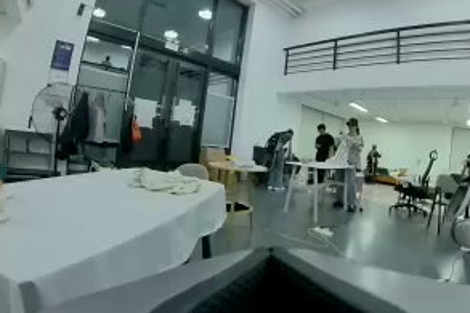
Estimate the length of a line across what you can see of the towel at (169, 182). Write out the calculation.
Physical size ≈ 31.0 cm
Edges: (132, 178), (199, 186)
Size in the image = √((199 - 132)² + (186 - 178)²) = 67 px
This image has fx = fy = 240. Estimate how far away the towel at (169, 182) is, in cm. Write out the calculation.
Depth = focal length · physical size / size in the image = 240 · 31.0 / 67 = 111.0 cm
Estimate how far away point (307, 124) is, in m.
7.094
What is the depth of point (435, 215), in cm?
348.2
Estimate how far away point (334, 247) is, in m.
2.189
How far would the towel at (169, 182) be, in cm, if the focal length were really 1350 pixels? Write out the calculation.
Depth = focal length · physical size / size in the image = 1350 · 31.0 / 67 = 624.6 cm
